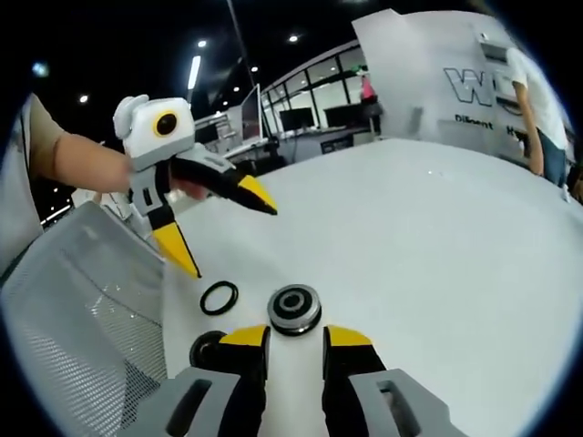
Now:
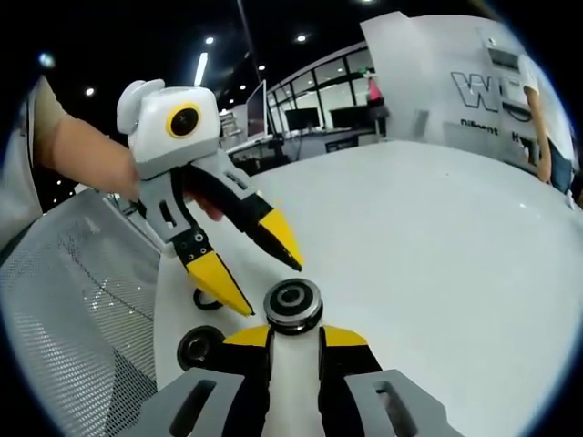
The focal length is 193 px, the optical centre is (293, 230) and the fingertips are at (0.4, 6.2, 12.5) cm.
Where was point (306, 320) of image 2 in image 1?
[306, 322]
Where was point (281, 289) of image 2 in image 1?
[283, 294]
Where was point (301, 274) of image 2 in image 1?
[301, 279]
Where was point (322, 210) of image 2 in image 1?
[318, 213]
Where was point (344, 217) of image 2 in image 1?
[340, 219]
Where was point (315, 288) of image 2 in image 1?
[314, 292]
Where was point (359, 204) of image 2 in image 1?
[355, 206]
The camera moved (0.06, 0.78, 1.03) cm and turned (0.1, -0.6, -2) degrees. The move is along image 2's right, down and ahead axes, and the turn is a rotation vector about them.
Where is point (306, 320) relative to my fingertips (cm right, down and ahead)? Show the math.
In image 1: (306, 322)
Lens distortion: small
Without the rotation = (306, 322) rotated by (-0.1, 0.6, 2) degrees = (305, 323)
Shift in y = 323 - 320 = 3 px, too small to triangulate
Depth by eye: about 11.9 cm
Right of the camera: about 0.8 cm
Down from the camera: about 6.0 cm
From the fingertips = (right, down, depth) - fingertips = (0.8, 6.0, 11.9) - (0.4, 6.2, 12.5) = (0.4, -0.2, -0.6) cm
Between the fingers? yes
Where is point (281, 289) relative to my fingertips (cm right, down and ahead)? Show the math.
In image 1: (283, 294)
Lens distortion: small
Without the rotation = (283, 294) rotated by (-0.1, 0.6, 2) degrees = (283, 294)
Shift in y = 294 - 289 = 5 px, too small to triangulate
Depth by eye: about 14.1 cm
Right of the camera = (x - centre x) * depth / focal length = (281 - 293) * 14.1 / 193 = -0.9 cm
Down from the camera = (y - centre y) * depth / focal length = (289 - 230) * 14.1 / 193 = 4.3 cm
From the fingertips = (right, down, depth) - fingertips = (-0.9, 4.3, 14.1) - (0.4, 6.2, 12.5) = (-1.3, -1.9, 1.6) cm
Between the fingers? no
